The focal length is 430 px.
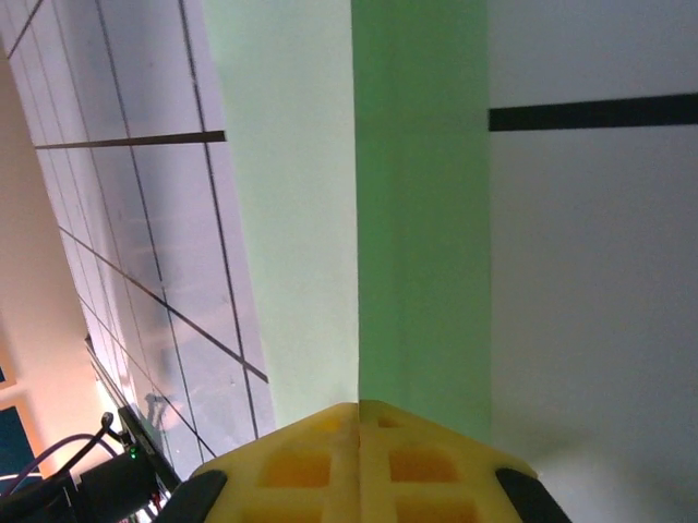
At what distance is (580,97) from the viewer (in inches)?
2.57

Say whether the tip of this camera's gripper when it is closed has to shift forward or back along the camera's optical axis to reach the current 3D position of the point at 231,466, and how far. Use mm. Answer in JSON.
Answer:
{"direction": "back", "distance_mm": 27}

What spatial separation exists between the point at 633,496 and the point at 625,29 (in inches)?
3.02

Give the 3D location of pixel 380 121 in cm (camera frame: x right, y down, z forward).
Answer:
(0.7, -3.3, 9.7)

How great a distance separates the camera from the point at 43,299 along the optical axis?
0.633 m

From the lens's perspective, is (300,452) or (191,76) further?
(191,76)

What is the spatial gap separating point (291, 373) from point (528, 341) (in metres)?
0.100

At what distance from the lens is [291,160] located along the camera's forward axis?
12.7cm

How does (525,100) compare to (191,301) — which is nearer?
(525,100)

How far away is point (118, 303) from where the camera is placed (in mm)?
393

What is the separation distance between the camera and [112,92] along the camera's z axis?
0.782 feet

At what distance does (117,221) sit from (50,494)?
0.909ft

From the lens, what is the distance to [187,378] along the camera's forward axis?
281 mm

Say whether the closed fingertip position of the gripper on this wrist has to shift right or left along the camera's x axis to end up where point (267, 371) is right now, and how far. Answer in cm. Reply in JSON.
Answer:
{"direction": "left", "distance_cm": 3.6}

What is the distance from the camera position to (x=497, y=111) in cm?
7.6

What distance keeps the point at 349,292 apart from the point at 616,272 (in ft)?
0.223

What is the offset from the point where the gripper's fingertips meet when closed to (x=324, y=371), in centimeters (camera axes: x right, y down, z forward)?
(-1.0, 0.0, 5.0)

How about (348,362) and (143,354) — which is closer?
(348,362)

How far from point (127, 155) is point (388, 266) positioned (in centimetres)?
21.0

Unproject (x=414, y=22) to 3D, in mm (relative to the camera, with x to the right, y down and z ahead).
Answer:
(13, -48, 83)

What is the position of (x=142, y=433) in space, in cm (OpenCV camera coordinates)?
(-23.5, 19.0, 48.6)

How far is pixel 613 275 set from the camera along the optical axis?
0.069 m

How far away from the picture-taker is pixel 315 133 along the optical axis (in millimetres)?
115

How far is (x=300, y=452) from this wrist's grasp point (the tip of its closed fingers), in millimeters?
25

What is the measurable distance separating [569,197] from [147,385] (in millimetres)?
407

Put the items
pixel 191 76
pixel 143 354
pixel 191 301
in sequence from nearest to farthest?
pixel 191 76, pixel 191 301, pixel 143 354

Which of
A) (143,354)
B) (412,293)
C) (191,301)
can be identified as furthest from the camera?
(143,354)
